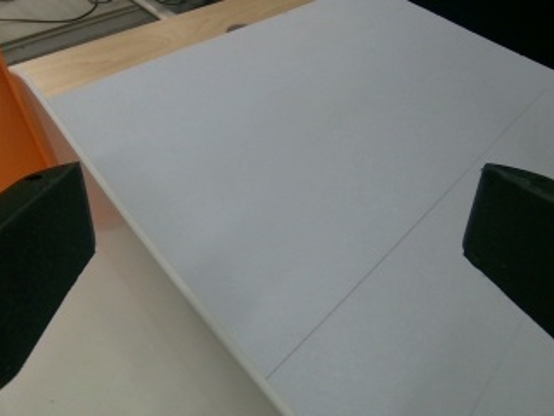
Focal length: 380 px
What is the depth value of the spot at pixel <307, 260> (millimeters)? roughly 263 millimeters
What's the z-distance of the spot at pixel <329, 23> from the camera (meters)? roughly 0.488 meters
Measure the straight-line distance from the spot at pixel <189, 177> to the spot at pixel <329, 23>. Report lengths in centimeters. roughly 32.0 centimeters
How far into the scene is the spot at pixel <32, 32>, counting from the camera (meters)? roughly 1.357 meters
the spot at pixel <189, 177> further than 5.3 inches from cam yes
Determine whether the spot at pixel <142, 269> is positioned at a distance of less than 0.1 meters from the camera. no
